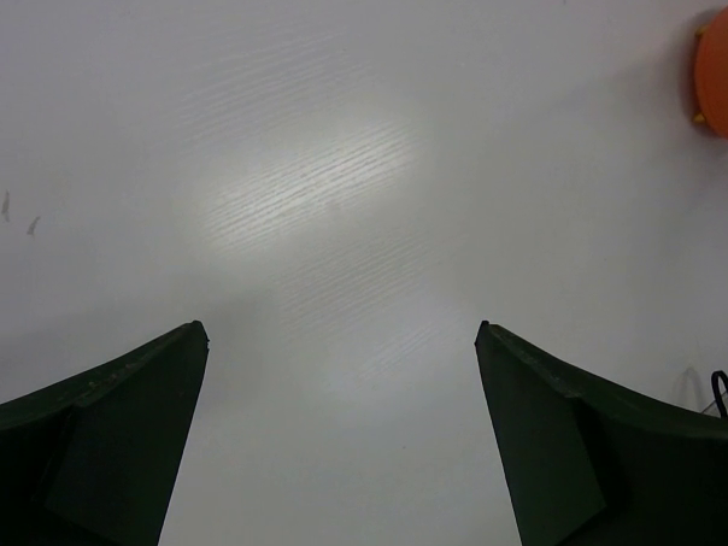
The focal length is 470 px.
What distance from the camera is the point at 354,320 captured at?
14.40 inches

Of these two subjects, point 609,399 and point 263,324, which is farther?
point 263,324

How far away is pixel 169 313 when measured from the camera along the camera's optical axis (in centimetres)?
31.3

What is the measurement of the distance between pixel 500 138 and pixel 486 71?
56 millimetres

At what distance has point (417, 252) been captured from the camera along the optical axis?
1.257 ft

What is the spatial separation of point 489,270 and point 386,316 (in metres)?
0.106

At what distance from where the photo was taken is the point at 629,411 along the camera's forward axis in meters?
0.077

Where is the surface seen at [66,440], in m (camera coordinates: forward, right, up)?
(0.079, -0.051, -0.029)

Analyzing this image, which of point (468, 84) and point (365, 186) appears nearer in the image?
point (365, 186)

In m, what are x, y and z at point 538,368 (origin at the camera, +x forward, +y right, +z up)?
(0.102, 0.038, -0.021)

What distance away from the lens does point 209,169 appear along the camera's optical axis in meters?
0.317

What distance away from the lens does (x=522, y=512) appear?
0.111 m

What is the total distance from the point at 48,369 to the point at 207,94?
7.95 inches

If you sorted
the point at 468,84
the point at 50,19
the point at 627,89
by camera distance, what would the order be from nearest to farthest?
the point at 50,19, the point at 468,84, the point at 627,89

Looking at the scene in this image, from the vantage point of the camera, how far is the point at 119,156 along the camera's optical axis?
0.295 metres

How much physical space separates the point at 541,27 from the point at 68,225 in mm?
410

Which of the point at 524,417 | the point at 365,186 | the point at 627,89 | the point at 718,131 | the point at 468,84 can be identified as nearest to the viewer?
the point at 524,417

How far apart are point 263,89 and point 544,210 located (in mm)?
267

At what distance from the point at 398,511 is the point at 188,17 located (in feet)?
1.324

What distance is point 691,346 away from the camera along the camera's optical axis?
0.532 meters

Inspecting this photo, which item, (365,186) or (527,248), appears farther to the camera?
(527,248)

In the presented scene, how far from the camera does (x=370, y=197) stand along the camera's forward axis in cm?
36.4

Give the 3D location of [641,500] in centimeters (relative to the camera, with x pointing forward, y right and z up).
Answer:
(6.4, 3.8, -3.1)
